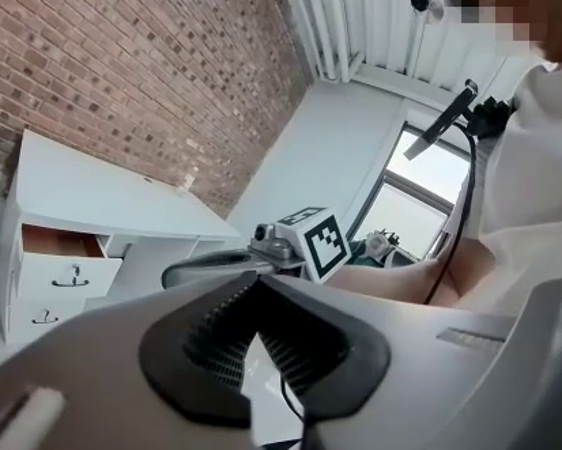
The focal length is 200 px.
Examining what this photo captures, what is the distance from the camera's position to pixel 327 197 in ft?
7.219

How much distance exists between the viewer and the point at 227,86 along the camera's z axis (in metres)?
1.299

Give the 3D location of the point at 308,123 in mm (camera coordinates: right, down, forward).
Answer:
(356, -1228, 2284)

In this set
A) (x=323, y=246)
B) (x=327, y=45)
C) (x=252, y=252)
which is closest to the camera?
(x=323, y=246)

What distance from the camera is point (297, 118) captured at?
232.3cm

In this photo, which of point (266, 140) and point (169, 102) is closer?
point (169, 102)

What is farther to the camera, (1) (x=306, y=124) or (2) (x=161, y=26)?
(1) (x=306, y=124)

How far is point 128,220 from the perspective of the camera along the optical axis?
666 mm

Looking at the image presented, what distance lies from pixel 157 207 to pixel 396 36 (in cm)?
256.5

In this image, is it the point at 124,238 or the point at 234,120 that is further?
the point at 234,120

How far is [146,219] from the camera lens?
2.549 ft

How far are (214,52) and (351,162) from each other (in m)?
1.730

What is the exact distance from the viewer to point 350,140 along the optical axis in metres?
2.138

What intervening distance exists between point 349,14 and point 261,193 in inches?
87.51

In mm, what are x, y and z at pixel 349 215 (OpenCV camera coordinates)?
(711, -85, 2132)

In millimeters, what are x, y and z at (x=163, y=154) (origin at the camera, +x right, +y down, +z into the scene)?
(-823, -470, 1234)

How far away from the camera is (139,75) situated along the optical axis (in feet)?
2.499

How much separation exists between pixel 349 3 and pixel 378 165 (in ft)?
5.573

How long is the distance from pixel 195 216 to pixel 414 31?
2494 millimetres

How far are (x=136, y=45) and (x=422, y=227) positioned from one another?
3056mm

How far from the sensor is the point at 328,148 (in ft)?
7.231

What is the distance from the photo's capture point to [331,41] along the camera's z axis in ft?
4.960

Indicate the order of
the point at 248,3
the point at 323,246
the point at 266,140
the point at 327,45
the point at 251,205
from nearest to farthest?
1. the point at 323,246
2. the point at 248,3
3. the point at 327,45
4. the point at 266,140
5. the point at 251,205
